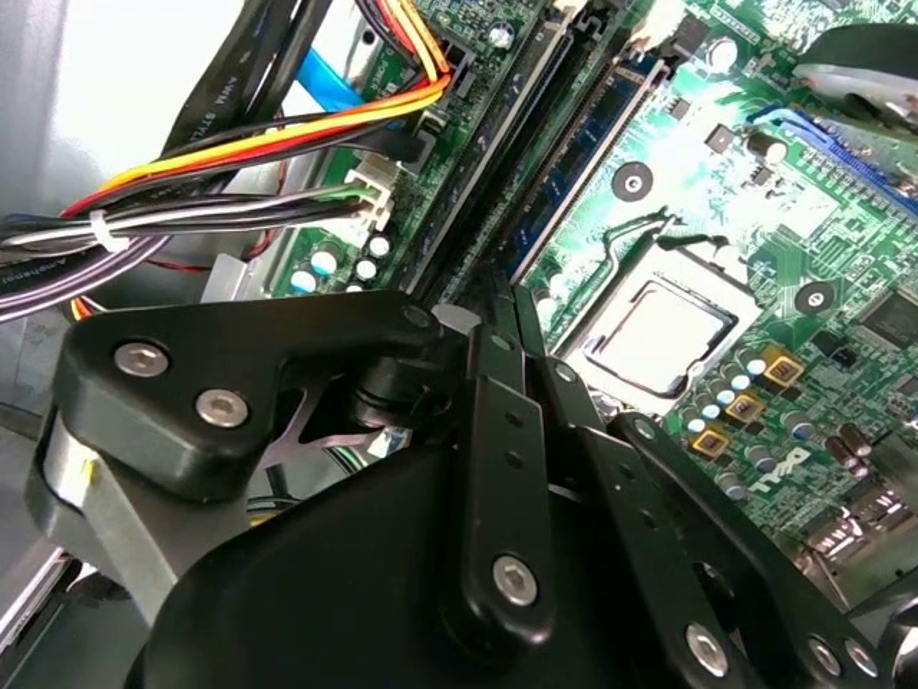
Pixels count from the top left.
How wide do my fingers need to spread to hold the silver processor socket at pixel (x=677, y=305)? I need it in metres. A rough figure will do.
About 0.06 metres.

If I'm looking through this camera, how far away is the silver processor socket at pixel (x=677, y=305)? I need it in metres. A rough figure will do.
About 0.18 metres.

